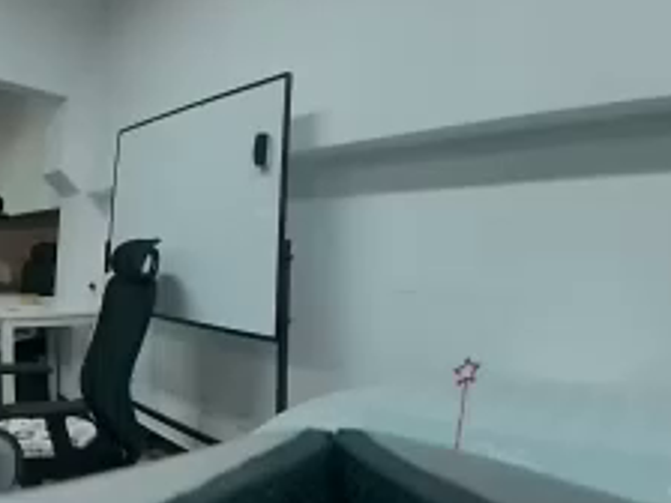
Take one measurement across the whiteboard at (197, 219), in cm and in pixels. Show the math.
Physical size ≈ 86.4 cm
Opposite edges: (193, 321), (203, 103)
Size in the image = sqrt((203 - 193)^2 + (321 - 103)^2) = 218 px
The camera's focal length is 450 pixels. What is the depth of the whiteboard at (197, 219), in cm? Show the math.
Distance = focal length * physical size / size in the image = 450 * 86.4 / 218 = 178.3 cm
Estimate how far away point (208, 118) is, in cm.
174.1
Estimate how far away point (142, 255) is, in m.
1.576
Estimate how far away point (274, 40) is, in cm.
180.0
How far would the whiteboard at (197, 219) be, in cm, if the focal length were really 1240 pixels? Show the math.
Distance = focal length * physical size / size in the image = 1240 * 86.4 / 218 = 491.4 cm
